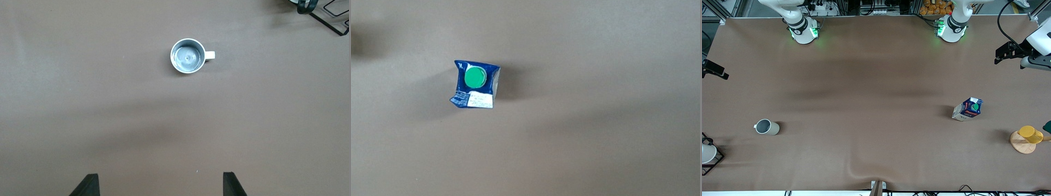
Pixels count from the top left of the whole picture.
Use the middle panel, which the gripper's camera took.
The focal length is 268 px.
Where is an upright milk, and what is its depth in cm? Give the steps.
Position in the image: (474, 85)
Edge pixels: (472, 107), (477, 62)
Span in pixels = sqrt((477 - 472)**2 + (107 - 62)**2) = 45 px
Physical span ~ 6.9 cm
Depth = focal length * physical span / span in pixels = 268 * 6.9 / 45 = 41.1 cm
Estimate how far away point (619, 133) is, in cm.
62.6
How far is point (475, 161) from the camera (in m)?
0.634
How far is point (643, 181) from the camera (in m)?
0.651
